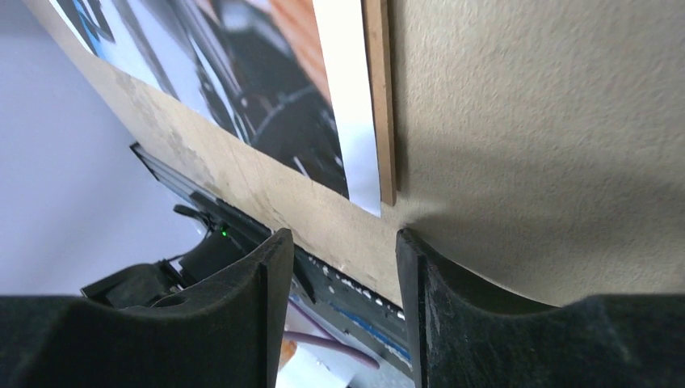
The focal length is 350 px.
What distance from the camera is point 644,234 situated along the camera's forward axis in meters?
0.076

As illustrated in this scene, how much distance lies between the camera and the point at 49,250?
1.633 feet

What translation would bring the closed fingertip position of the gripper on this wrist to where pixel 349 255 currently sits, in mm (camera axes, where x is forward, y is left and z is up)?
(66, -2, -19)

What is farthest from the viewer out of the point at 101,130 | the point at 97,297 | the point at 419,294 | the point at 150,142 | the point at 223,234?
the point at 101,130

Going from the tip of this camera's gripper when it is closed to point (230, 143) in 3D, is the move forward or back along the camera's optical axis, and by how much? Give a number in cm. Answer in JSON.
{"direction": "forward", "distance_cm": 7.5}

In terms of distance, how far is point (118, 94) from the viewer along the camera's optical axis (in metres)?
0.361

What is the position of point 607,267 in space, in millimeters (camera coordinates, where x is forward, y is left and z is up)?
(89, -66, -17)

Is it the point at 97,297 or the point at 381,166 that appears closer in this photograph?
the point at 381,166

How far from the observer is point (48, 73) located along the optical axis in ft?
1.427

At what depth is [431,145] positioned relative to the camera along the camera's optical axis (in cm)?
10.2

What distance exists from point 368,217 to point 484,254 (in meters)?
0.057

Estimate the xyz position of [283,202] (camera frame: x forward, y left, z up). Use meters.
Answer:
(0.230, 0.043, -0.002)

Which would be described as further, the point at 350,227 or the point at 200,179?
the point at 200,179

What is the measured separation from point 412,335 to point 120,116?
0.480 meters

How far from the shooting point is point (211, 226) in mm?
408

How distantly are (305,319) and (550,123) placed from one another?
1.406ft

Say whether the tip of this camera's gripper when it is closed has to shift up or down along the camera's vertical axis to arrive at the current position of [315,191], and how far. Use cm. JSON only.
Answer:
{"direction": "up", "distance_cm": 2.0}

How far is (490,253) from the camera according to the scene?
0.118 metres

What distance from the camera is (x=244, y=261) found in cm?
10.3

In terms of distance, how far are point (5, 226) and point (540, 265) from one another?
0.615 meters

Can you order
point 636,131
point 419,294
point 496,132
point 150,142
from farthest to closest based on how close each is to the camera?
point 150,142, point 419,294, point 496,132, point 636,131

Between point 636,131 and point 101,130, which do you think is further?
point 101,130

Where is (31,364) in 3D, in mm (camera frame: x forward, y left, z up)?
(31, 29, -15)

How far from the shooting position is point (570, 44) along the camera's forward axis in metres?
0.062

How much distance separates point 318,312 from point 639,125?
361 mm

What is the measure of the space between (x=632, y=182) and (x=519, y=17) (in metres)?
0.040

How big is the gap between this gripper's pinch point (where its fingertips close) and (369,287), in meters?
0.092
